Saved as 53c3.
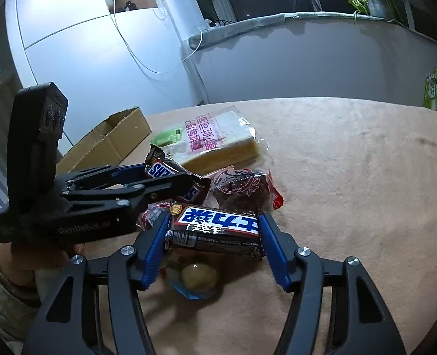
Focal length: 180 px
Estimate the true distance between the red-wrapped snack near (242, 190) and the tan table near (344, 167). 113mm
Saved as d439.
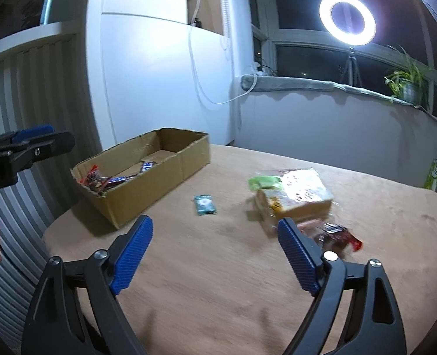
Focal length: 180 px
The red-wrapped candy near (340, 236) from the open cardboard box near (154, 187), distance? 260mm
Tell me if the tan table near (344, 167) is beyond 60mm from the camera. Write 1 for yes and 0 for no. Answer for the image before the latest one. 1
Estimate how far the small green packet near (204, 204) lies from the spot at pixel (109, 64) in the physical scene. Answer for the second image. 354mm
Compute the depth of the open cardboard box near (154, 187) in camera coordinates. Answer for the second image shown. 265mm
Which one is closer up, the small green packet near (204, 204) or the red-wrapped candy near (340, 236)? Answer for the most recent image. The red-wrapped candy
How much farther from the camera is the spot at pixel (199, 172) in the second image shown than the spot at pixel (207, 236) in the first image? 260mm
